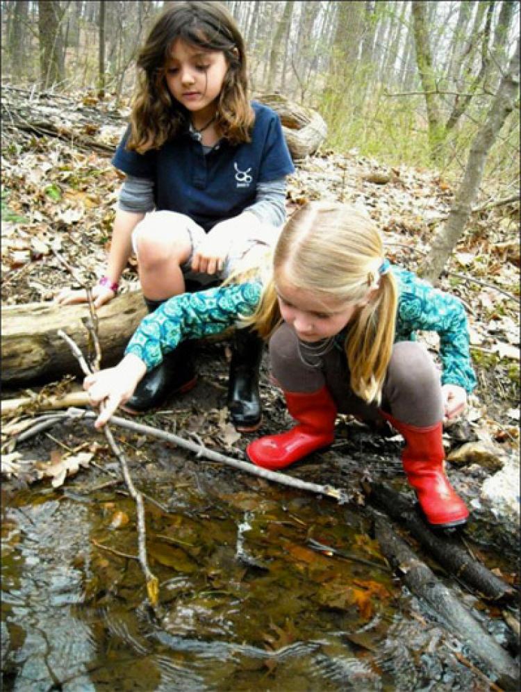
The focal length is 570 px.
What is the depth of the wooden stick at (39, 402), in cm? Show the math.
Opposite edges: (1, 408), (89, 398)
True span ≈ 39.0 cm
Span in the image = sqrt((89 - 1)^2 + (408 - 398)^2) = 89 px
Distance = focal length * true span / span in the image = 570 * 39.0 / 89 = 249.8 cm
